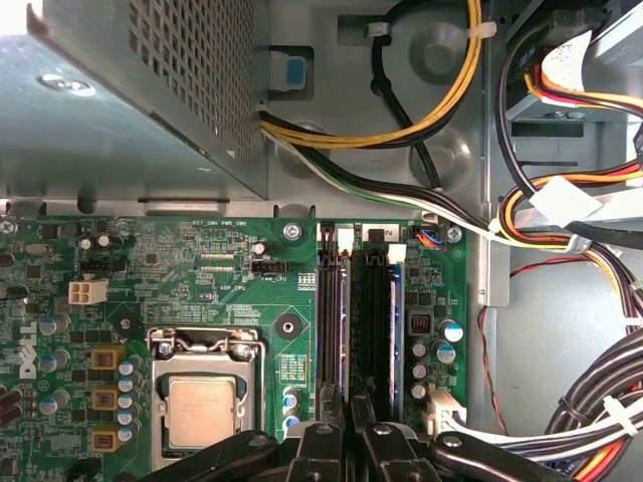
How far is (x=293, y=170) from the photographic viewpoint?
0.190 meters

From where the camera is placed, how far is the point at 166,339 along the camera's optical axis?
0.585ft

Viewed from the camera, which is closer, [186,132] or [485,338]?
[186,132]

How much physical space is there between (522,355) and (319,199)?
0.124m

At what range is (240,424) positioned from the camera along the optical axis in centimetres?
17.6

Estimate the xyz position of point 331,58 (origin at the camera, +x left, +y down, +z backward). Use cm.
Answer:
(-0.5, -9.0, -19.1)

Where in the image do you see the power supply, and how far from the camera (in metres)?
(131, 89), 0.059 metres

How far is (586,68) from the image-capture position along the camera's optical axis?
0.405ft

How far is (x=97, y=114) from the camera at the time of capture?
0.216 feet

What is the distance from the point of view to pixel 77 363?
0.182 meters

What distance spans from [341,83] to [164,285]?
126mm

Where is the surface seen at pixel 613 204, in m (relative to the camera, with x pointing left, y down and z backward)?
(-0.077, -0.011, -0.103)

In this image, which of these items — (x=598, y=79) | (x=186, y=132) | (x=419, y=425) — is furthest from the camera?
(x=419, y=425)

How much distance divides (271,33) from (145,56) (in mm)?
147

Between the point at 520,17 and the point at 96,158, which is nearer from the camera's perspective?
the point at 96,158

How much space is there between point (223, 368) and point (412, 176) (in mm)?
124

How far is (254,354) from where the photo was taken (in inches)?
7.03

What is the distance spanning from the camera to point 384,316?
16.6cm
